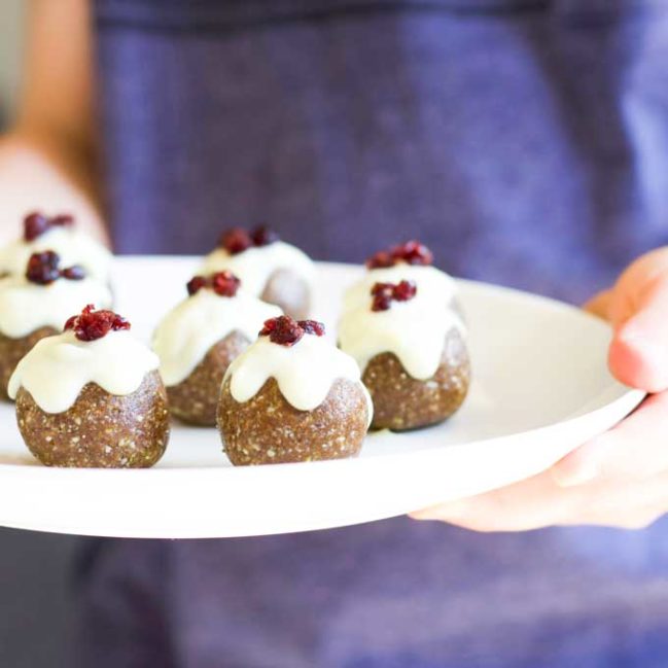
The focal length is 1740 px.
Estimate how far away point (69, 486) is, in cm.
36.3
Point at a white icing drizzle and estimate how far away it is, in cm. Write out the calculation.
Location: (81, 367)
Opposite edges: (9, 381), (156, 355)
Size in pixels = √((156 − 9)² + (381 − 355)²) = 149 px
Real size ≈ 3.7 cm
Depth = focal length × real size / size in pixels = 1740 × 3.7 / 149 = 43.2 cm
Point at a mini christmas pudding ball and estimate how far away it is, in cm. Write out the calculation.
Location: (92, 396)
Opposite edges: (42, 339), (151, 464)
Size in pixels = √((151 − 42)² + (464 − 339)²) = 166 px
Real size ≈ 4.1 cm
Depth = focal length × real size / size in pixels = 1740 × 4.1 / 166 = 43.0 cm
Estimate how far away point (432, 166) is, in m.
0.60
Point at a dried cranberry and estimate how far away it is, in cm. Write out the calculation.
Location: (95, 323)
Opposite edges: (65, 325), (129, 322)
Size in pixels = √((129 − 65)² + (325 − 322)²) = 64 px
Real size ≈ 1.6 cm
Depth = focal length × real size / size in pixels = 1740 × 1.6 / 64 = 43.5 cm
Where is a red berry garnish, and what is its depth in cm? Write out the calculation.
Location: (401, 255)
Opposite edges: (366, 260), (430, 251)
Size in pixels = √((430 − 366)² + (260 − 251)²) = 65 px
Real size ≈ 1.9 cm
Depth = focal length × real size / size in pixels = 1740 × 1.9 / 65 = 50.9 cm
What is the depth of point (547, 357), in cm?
51.4
